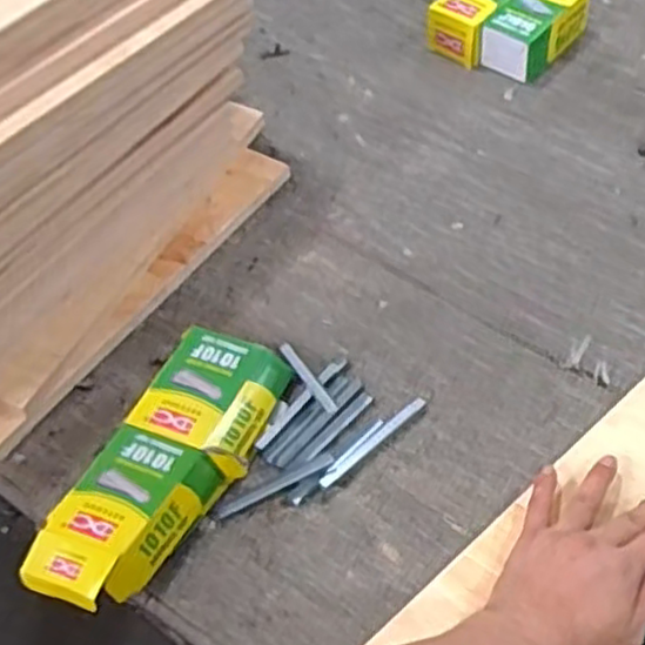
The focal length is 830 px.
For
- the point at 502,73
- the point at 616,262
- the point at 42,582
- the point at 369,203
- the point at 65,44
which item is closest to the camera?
the point at 42,582

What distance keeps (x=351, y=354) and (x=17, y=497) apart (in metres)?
0.308

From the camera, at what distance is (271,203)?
86.7cm

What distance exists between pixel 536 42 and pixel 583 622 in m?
0.643

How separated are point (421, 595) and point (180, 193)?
1.483 ft

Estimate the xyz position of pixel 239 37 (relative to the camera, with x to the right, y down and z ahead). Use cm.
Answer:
(-6.8, -23.9, 77.1)

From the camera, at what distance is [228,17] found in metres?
0.748

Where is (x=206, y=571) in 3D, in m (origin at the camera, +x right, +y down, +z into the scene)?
(-0.089, 0.191, 0.625)

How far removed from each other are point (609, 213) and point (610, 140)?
0.108 meters

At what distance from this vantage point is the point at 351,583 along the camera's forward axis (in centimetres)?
60.3

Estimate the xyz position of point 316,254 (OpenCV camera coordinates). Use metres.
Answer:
(-0.003, -0.062, 0.821)

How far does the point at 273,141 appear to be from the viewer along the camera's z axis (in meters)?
0.931

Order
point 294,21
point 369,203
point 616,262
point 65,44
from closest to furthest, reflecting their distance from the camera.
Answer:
point 65,44, point 616,262, point 369,203, point 294,21

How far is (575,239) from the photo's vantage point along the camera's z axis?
79.0 centimetres

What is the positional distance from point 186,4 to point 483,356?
0.367 meters

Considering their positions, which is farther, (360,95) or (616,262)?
(360,95)

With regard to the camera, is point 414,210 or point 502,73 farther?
point 502,73

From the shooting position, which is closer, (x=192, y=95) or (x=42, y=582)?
(x=42, y=582)

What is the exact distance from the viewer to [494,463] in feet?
2.136

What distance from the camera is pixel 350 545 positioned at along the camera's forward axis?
62.2 centimetres

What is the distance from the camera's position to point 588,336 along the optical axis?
27.58 inches

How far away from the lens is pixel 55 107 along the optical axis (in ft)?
2.139

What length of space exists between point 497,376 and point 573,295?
11.4 centimetres
